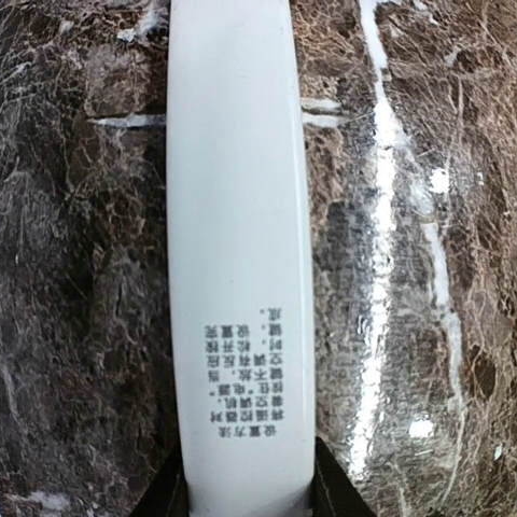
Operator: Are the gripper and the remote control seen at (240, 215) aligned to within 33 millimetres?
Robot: nope
